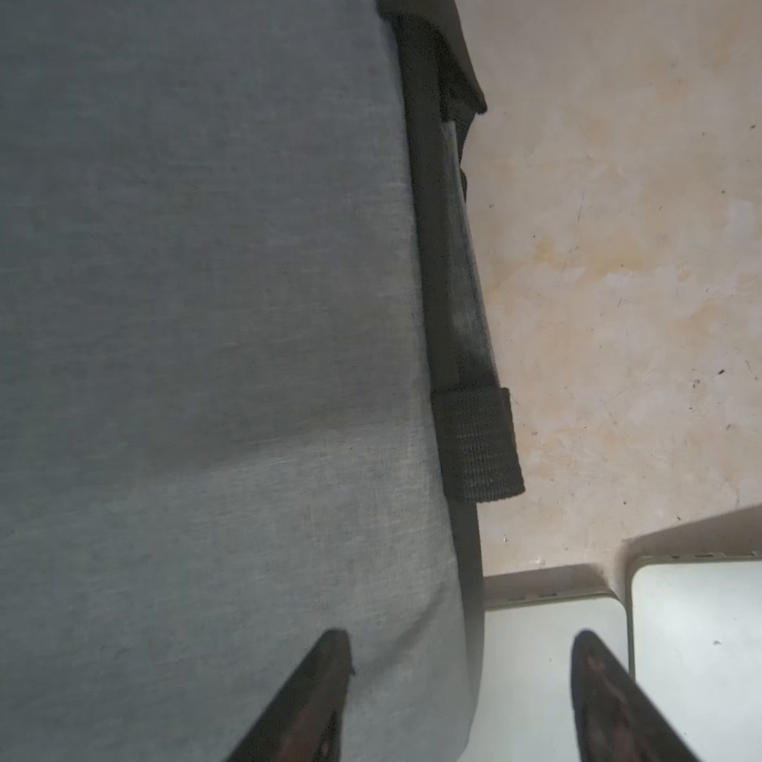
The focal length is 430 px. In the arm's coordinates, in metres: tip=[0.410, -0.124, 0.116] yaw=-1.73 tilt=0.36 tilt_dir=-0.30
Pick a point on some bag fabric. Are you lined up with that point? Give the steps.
Bag fabric: pixel (119, 330)
Going straight down, the gripper lands at: (432, 526)
Error right in the image ≈ -0.081 m
Error up in the image ≈ 0.064 m
Image right, in the arm's axes = (cos(yaw), sin(yaw)) = (cos(-1.73), sin(-1.73)) = (-0.159, -0.987)
Image up, in the arm's axes = (-sin(yaw), cos(yaw)) = (0.987, -0.159)
Move = error right · image right + error up · image up = -0.081 · (-0.159, -0.987) + 0.064 · (0.987, -0.159) = (0.076, 0.070) m
Target = tip + move = (0.410, -0.124) + (0.076, 0.070) = (0.486, -0.054) m
Distance to move = √(0.076² + 0.070²) = 0.103 m
Lined up (within 0.02 m)? 0.103 ≥ 0.02, so no
